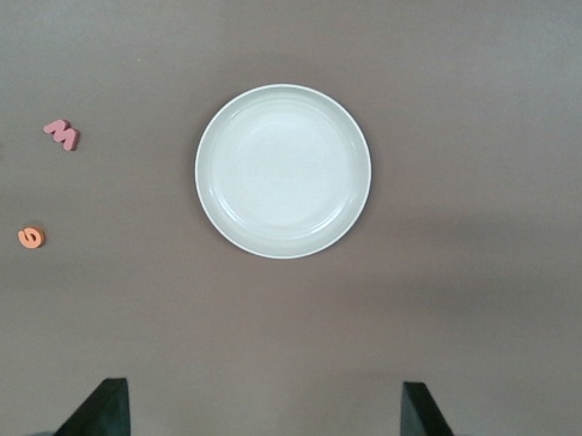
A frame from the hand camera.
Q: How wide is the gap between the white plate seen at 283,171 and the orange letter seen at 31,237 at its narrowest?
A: 20 centimetres
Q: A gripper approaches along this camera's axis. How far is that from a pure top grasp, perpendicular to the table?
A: 15 deg
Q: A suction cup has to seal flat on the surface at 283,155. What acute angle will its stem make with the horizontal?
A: 89 deg
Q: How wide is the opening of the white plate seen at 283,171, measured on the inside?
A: 19 centimetres
